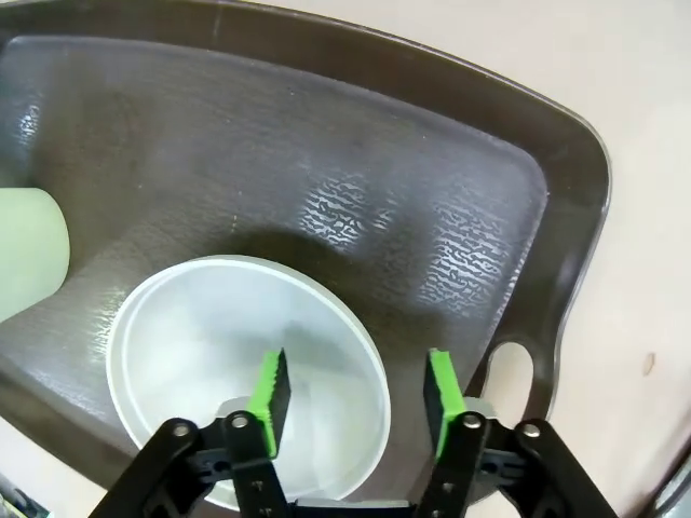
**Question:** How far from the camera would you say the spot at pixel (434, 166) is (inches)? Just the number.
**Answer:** 6.5

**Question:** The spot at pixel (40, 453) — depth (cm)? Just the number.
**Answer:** 23.7

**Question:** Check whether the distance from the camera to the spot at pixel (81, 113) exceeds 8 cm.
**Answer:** Yep.

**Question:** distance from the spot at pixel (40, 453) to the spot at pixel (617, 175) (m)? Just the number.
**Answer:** 0.462

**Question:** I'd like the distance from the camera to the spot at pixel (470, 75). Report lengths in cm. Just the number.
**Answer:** 13.3

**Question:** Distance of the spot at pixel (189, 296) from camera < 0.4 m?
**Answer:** Yep.

